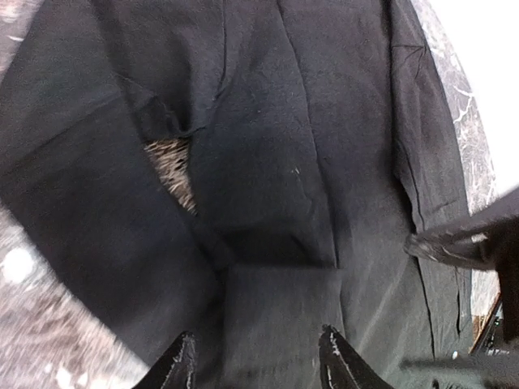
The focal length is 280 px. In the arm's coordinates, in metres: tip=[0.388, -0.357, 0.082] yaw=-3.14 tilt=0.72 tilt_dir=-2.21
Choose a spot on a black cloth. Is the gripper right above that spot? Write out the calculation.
Black cloth: pixel (309, 103)
Spot straight below the gripper: (231, 323)
Error right in the picture ≈ 0.073 m
Error up in the picture ≈ 0.132 m
Picture right, in the arm's axes = (cos(yaw), sin(yaw)) = (cos(-3.14), sin(-3.14)) = (-1.000, -0.002)
Picture up, in the arm's axes = (-sin(yaw), cos(yaw)) = (0.002, -1.000)
Move = error right × picture right + error up × picture up = 0.073 × (-1.000, -0.002) + 0.132 × (0.002, -1.000) = (-0.073, -0.132) m
New position = tip + move = (0.388, -0.357) + (-0.073, -0.132) = (0.315, -0.489) m
Length of the move = √((-0.073)² + (-0.132)²) = 0.151 m
Lined up (within 0.02 m)? 0.151 ≥ 0.02, so no
